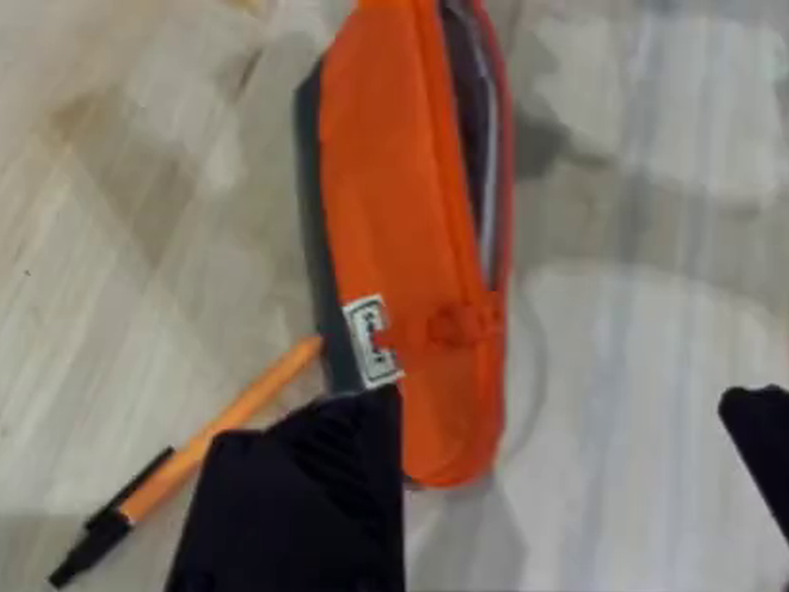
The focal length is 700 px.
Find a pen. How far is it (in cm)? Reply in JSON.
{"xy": [171, 468], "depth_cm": 28.1}
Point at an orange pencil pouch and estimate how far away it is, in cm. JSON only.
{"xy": [405, 136], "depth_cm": 26.9}
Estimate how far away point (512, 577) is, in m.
0.333
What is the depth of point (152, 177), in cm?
32.0
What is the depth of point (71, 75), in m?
0.319
